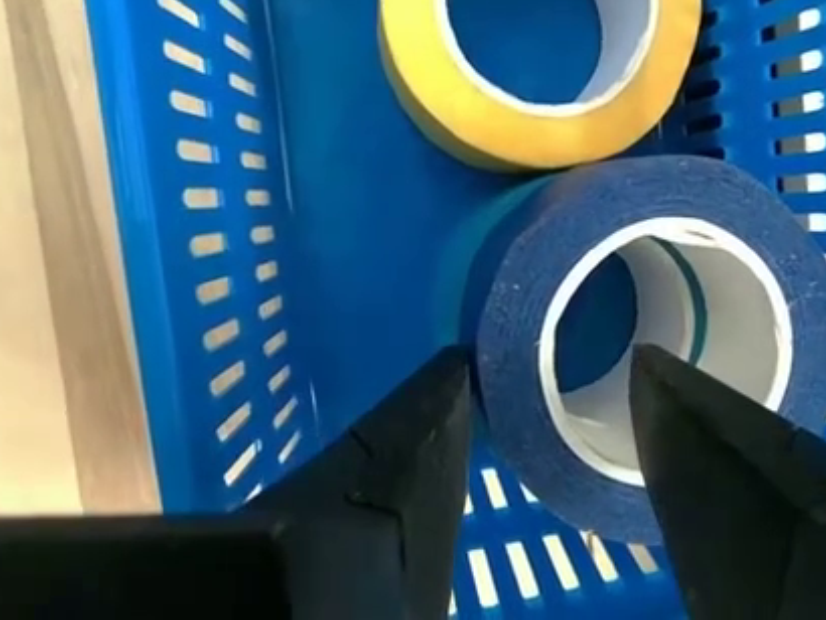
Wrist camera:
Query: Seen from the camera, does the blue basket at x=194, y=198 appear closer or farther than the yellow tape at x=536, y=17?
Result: Closer
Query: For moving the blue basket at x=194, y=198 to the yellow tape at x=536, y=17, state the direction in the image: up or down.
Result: Up
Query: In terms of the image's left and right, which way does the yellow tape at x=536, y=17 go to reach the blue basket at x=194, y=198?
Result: Left
